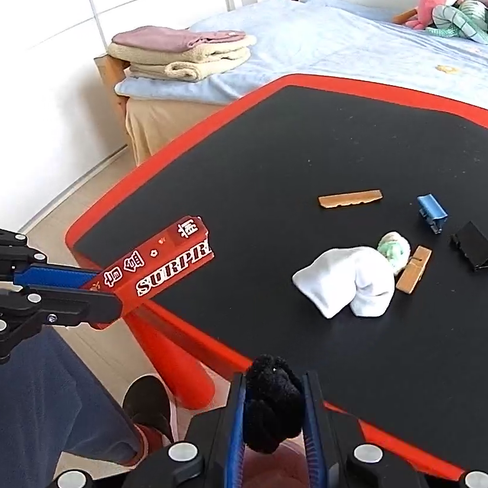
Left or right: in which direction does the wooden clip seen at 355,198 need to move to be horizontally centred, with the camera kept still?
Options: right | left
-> left
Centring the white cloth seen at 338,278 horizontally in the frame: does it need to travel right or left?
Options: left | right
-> left
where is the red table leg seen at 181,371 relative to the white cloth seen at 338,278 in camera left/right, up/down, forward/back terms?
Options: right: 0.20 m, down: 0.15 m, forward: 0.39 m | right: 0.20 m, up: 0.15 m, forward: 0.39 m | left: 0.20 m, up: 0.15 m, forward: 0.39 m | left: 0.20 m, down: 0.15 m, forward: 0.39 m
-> left: 0.20 m, down: 0.15 m, forward: 0.39 m
